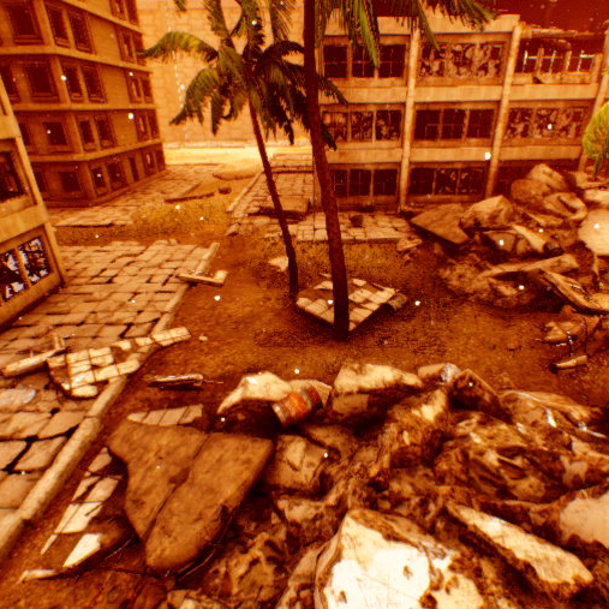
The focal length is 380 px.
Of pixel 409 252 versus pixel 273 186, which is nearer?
pixel 273 186

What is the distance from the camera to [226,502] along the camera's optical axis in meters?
5.79

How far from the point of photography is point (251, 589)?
17.8ft

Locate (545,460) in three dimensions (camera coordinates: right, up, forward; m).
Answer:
(3.43, -2.21, 5.35)

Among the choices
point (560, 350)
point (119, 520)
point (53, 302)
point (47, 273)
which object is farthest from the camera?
point (47, 273)

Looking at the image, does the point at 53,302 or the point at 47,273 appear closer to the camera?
the point at 53,302

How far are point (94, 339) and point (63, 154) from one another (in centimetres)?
2097

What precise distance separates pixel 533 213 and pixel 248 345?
49.8 ft

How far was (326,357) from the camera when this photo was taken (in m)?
10.7

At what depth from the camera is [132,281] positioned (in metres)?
16.5

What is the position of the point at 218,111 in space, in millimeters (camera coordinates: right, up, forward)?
(-2463, 5570, 11057)

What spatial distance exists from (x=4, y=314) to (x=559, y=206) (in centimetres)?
2392

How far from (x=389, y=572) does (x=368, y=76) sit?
36.1 meters

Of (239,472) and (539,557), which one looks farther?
(239,472)

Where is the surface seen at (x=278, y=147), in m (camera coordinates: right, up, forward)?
(-3.59, 22.07, 53.58)

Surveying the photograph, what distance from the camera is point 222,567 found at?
573cm

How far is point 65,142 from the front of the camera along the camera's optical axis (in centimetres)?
3115

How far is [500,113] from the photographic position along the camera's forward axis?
65.5 feet

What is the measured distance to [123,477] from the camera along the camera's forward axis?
720 centimetres

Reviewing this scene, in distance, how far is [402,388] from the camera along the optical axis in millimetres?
7660

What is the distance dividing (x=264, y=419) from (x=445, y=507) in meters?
3.99

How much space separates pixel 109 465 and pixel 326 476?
4.45 meters

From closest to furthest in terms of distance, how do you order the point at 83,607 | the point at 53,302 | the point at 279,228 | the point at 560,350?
the point at 83,607, the point at 560,350, the point at 53,302, the point at 279,228
